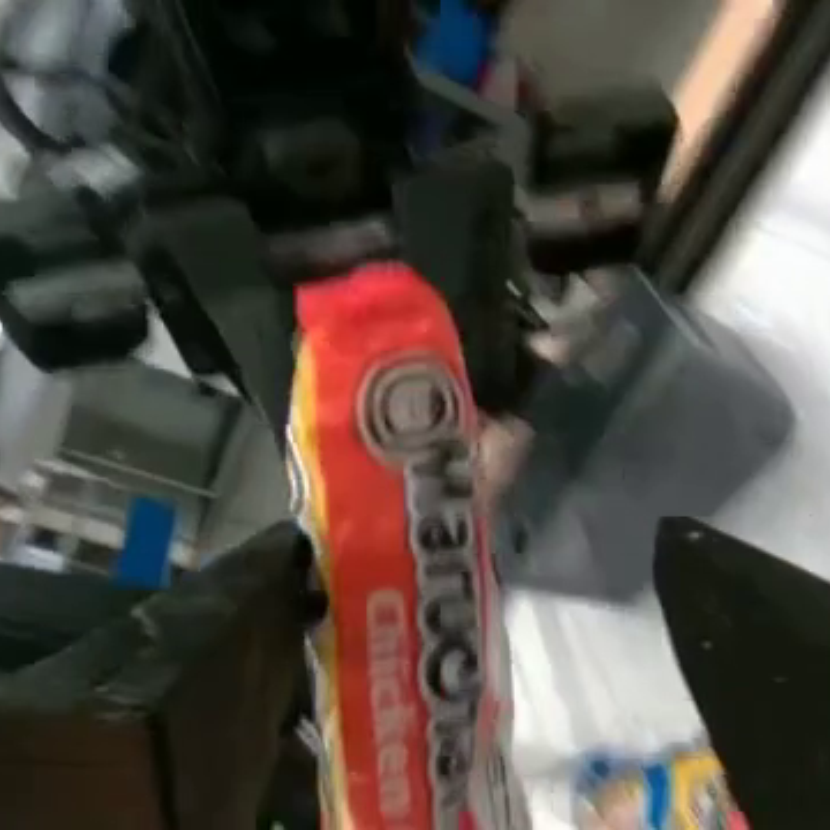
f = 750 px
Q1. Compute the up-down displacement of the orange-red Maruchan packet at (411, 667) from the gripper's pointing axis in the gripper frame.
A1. 0.011 m down

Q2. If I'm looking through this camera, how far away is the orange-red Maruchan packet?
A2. 0.100 m

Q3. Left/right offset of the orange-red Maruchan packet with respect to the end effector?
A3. 0.010 m left

